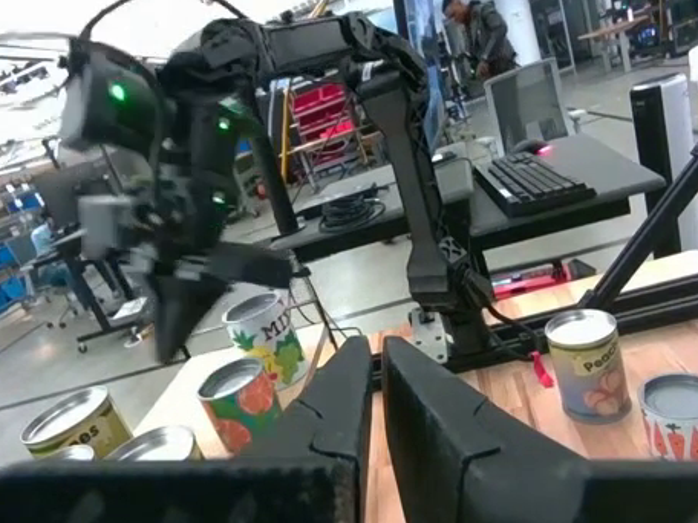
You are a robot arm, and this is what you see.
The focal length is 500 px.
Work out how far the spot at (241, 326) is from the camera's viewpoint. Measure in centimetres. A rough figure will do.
48
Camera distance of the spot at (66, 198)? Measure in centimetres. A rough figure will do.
392
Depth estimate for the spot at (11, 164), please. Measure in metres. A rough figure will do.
4.83
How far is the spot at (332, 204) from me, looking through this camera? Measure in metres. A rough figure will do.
1.15
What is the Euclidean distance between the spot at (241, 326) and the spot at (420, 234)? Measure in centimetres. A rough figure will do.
27
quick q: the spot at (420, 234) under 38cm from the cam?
No.
